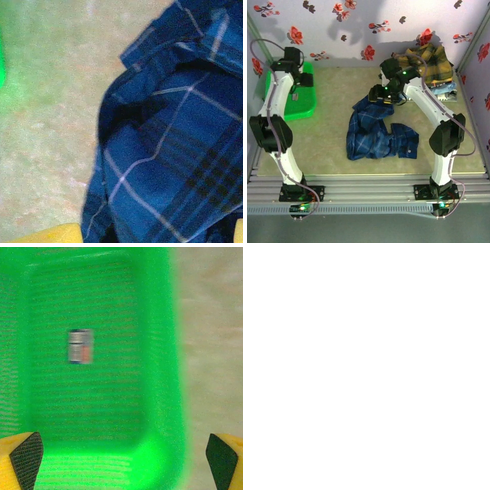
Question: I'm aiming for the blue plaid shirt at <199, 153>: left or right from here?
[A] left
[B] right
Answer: [B] right

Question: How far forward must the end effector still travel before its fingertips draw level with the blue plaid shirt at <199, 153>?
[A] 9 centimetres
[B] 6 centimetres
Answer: [A] 9 centimetres

